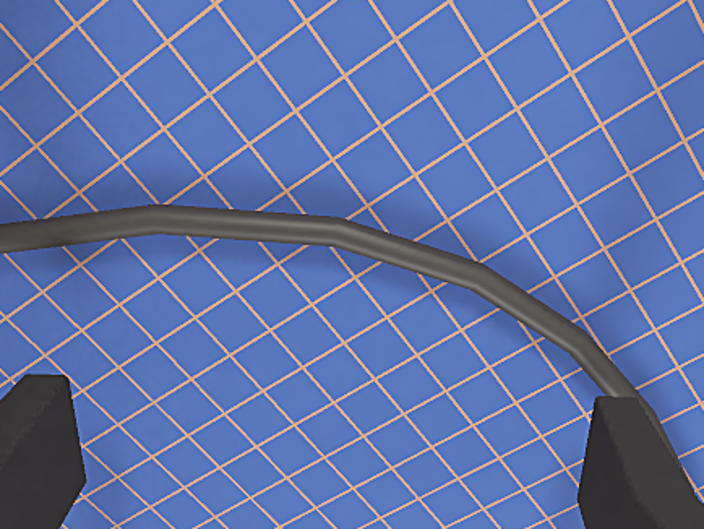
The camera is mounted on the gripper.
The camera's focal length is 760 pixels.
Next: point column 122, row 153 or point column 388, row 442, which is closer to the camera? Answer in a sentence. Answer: For point column 122, row 153 versus point column 388, row 442, closer to the camera is point column 122, row 153.
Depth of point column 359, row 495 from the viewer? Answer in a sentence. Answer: The z-distance from the camera to point column 359, row 495 is 168 millimetres.
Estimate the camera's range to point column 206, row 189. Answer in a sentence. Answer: The distance from the camera to point column 206, row 189 is 139 millimetres.
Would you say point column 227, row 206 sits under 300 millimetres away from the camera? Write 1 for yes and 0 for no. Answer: 1
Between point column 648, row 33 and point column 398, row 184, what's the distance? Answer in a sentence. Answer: The straight-line distance between point column 648, row 33 and point column 398, row 184 is 48 millimetres.
